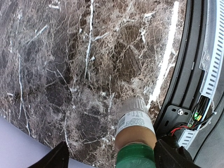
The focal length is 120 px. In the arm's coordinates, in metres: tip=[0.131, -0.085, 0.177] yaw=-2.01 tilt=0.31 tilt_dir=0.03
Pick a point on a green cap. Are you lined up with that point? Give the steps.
Green cap: pixel (136, 157)
Going straight down, the gripper lands at: (122, 98)
Error right in the image ≈ 0.022 m
Error up in the image ≈ -0.009 m
Image right, in the arm's axes = (cos(yaw), sin(yaw)) = (cos(-2.01), sin(-2.01)) = (-0.425, -0.905)
Image up, in the arm's axes = (-sin(yaw), cos(yaw)) = (0.905, -0.425)
Move = error right × image right + error up × image up = 0.022 × (-0.425, -0.905) + (-0.009) × (0.905, -0.425) = (-0.017, -0.016) m
New position = tip + move = (0.131, -0.085) + (-0.017, -0.016) = (0.114, -0.101) m
Distance to move = √((-0.017)² + (-0.016)²) = 0.023 m
Lined up (within 0.02 m)? 0.023 ≥ 0.02, so no
